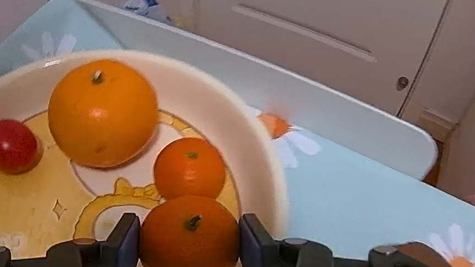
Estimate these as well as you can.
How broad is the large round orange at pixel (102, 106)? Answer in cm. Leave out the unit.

5.9

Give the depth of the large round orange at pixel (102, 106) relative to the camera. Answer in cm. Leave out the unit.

20.2

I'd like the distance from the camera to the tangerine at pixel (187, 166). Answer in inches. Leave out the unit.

7.8

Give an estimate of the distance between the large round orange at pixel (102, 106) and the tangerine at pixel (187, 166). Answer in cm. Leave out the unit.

5.2

